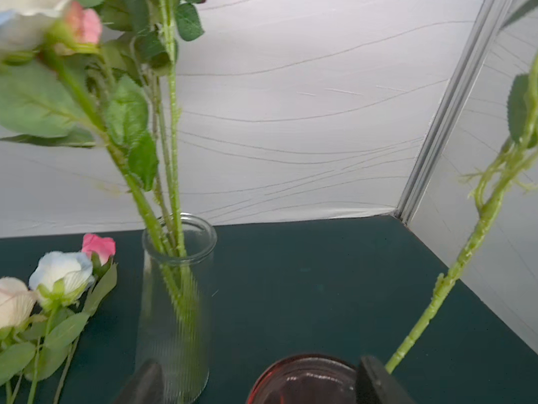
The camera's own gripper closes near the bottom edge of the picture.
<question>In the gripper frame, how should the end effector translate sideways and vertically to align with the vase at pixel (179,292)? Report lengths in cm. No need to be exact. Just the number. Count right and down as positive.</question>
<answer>[-7, 13]</answer>
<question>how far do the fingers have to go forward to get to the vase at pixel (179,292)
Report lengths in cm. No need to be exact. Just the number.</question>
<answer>18</answer>
